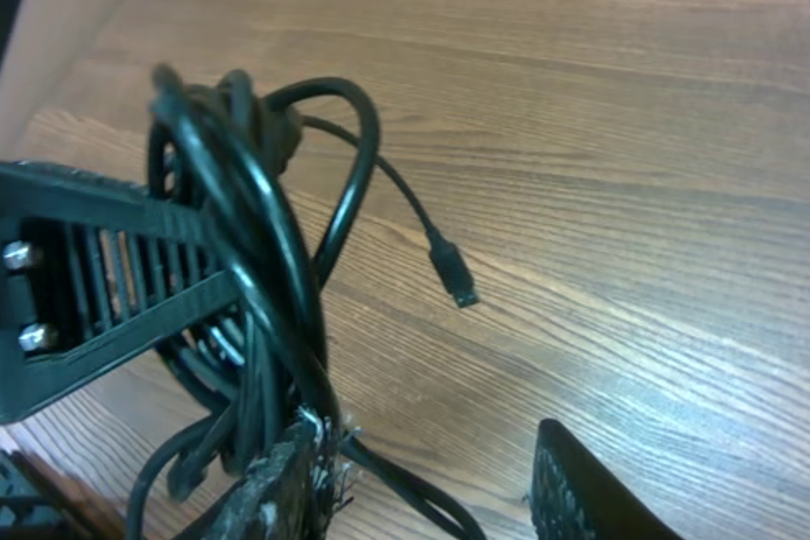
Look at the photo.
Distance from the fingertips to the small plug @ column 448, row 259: 379 millimetres.
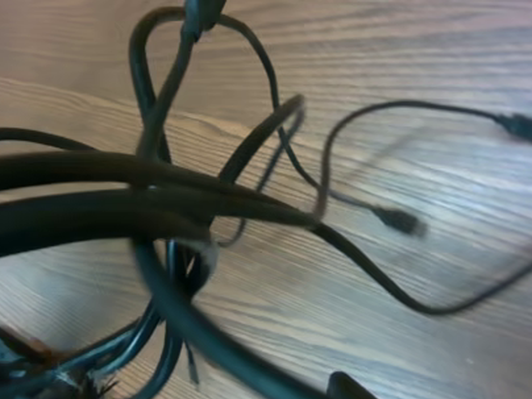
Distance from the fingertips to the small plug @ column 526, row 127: 334 millimetres.
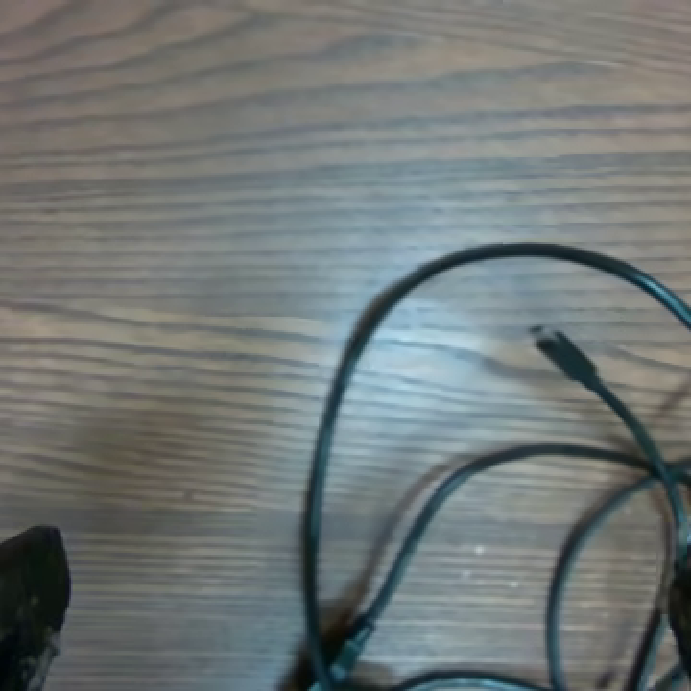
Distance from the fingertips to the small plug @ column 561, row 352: 179 millimetres.
